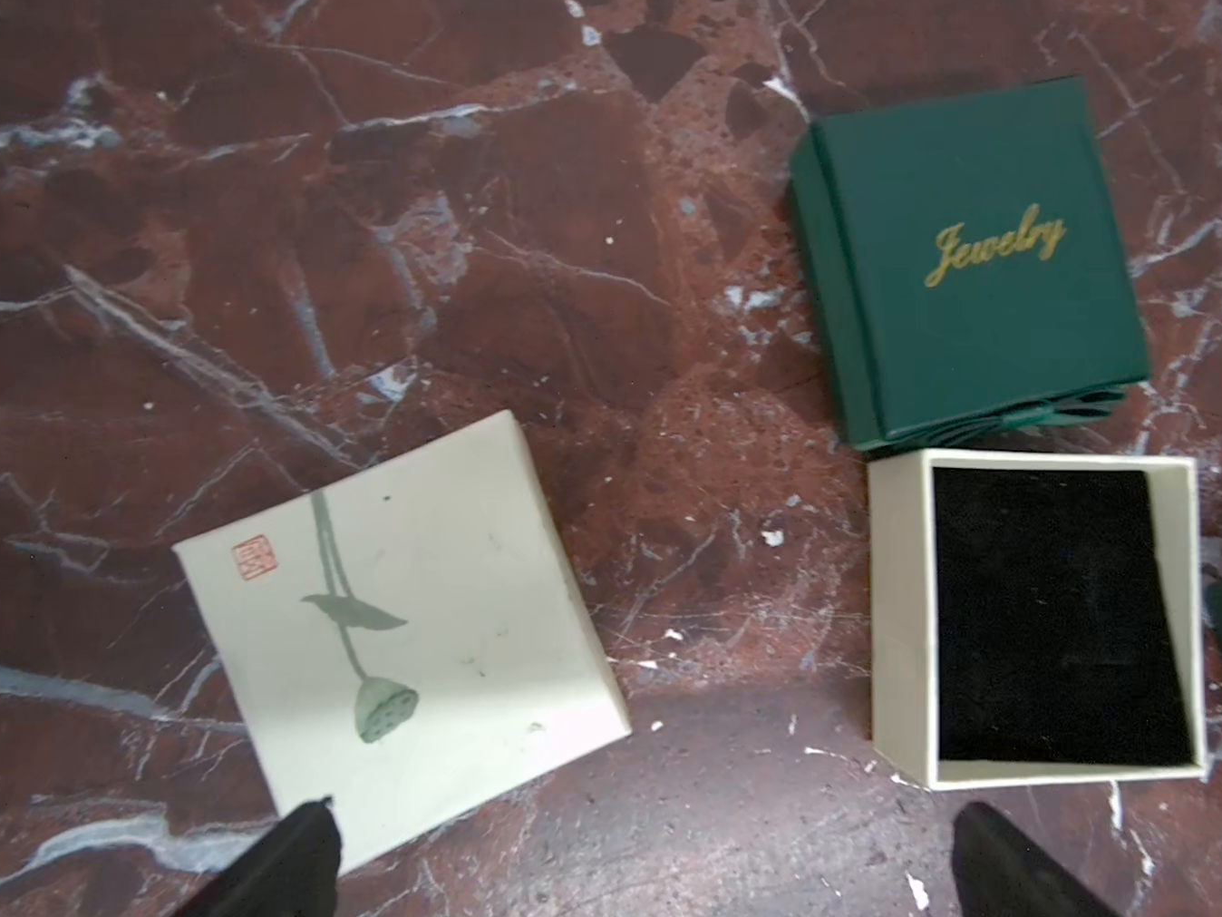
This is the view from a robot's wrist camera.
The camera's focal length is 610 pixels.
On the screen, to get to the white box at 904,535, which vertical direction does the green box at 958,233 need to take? down
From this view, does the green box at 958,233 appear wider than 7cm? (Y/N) Y
